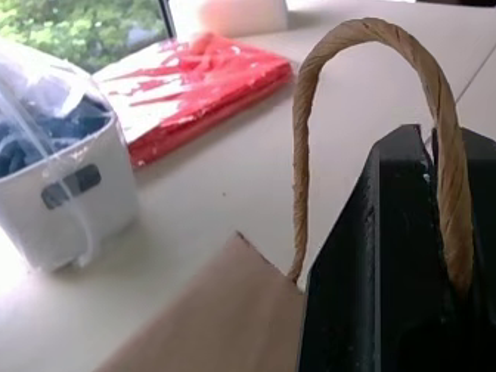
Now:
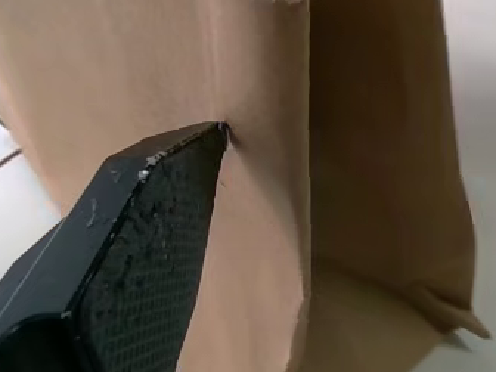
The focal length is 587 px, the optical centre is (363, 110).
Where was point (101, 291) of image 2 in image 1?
on the gripper
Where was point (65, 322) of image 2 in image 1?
on the gripper
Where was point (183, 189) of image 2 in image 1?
on the gripper
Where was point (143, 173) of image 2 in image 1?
on the gripper
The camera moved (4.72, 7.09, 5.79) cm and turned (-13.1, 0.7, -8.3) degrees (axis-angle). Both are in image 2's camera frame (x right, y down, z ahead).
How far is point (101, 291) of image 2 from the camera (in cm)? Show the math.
In image 1: it moves with the camera, so can't triangulate
Estimated depth ~ 6.0 cm
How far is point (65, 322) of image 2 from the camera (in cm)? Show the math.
In image 1: it moves with the camera, so can't triangulate
Estimated depth ~ 5.5 cm
